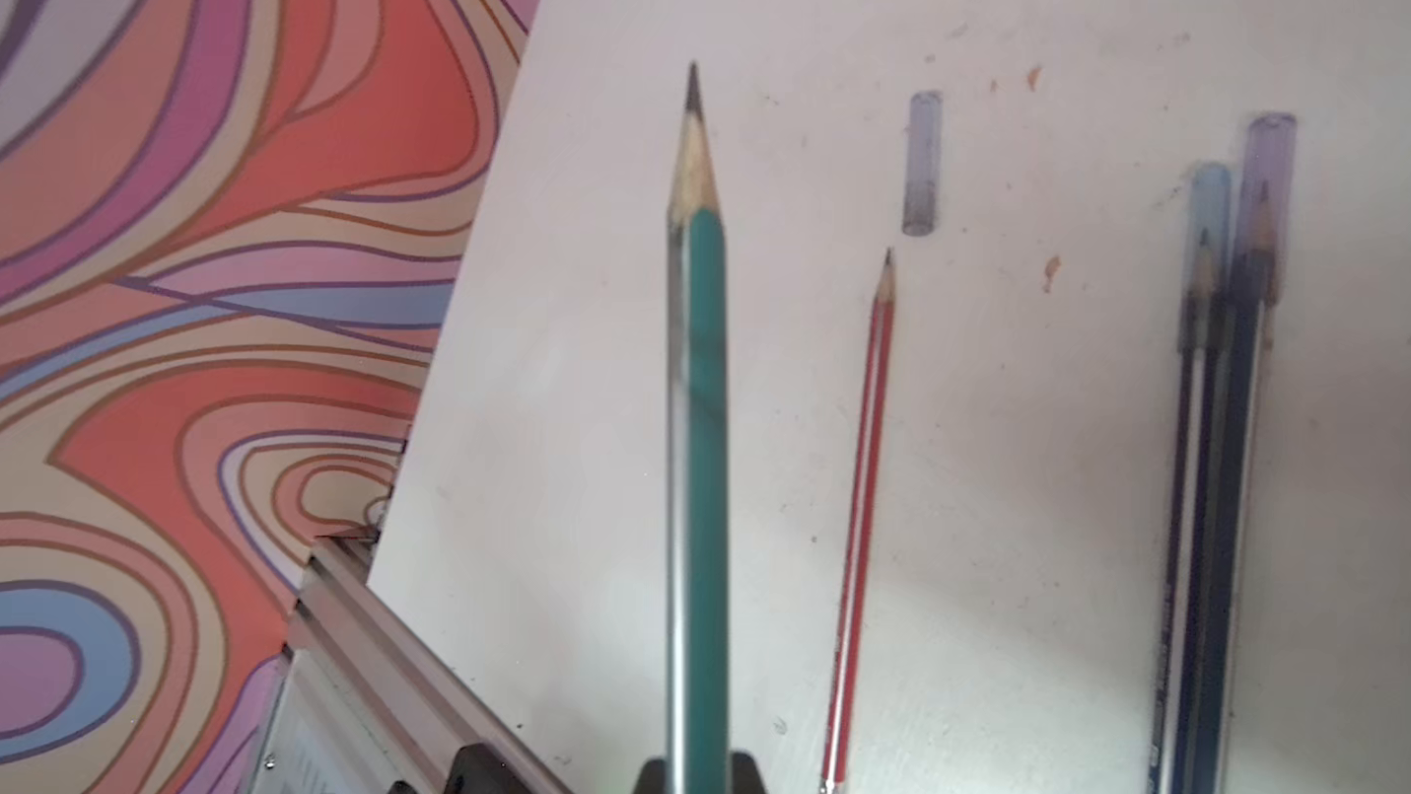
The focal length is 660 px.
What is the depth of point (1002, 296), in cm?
21.3
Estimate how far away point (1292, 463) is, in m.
0.165
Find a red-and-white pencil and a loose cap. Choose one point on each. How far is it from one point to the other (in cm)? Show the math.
Red-and-white pencil: at (862, 541), depth ≈ 22.6 cm
Loose cap: at (923, 162), depth ≈ 23.5 cm
Difference in the image plane ≈ 12.6 cm
Depth difference = 23.5 - 22.6 = 0.9 cm
Total distance = sqrt(difference in the image plane^2 + depth difference^2) = sqrt(12.6^2 + 0.9^2) = 12.6 cm
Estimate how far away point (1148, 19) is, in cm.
20.3
